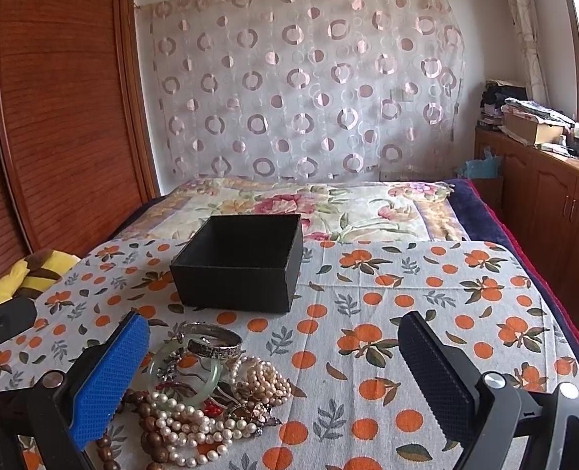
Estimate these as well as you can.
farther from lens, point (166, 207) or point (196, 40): Point (196, 40)
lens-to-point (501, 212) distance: 159 cm
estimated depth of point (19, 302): 11 cm
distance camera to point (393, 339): 27 cm
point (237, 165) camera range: 226 cm
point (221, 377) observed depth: 24 cm
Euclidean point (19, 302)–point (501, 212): 210 cm
